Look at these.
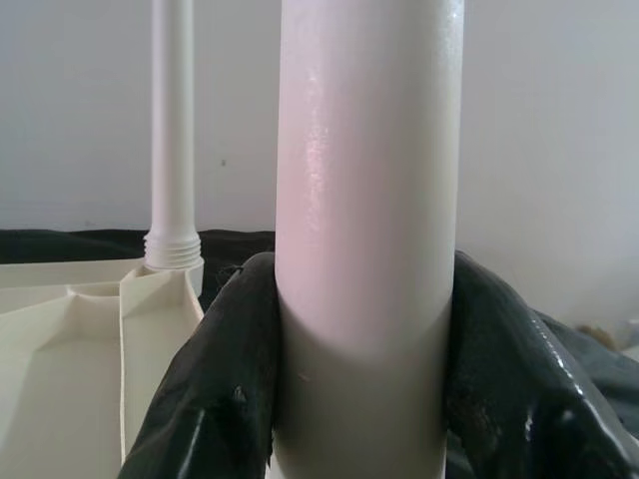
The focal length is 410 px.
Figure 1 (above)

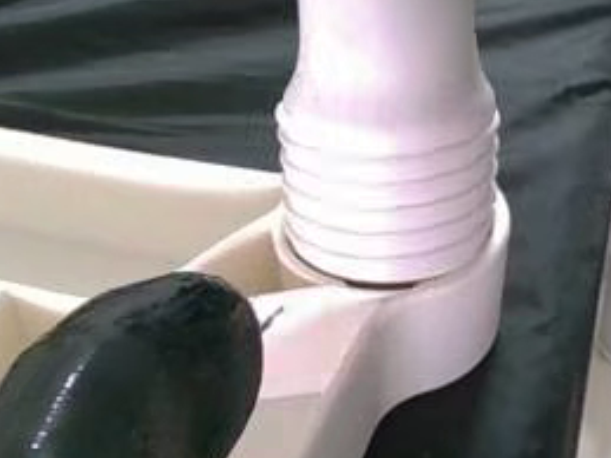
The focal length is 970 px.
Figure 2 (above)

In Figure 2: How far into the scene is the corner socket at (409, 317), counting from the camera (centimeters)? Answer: 21.3 cm.
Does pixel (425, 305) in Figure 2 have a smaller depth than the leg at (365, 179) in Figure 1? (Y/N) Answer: N.
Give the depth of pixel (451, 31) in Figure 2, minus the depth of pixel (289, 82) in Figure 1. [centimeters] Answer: 11.2 cm.
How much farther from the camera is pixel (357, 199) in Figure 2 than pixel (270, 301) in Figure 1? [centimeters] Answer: 12.8 cm.
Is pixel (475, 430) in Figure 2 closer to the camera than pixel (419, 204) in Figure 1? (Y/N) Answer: N.
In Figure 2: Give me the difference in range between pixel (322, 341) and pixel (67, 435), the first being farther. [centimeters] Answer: 13.7 cm.
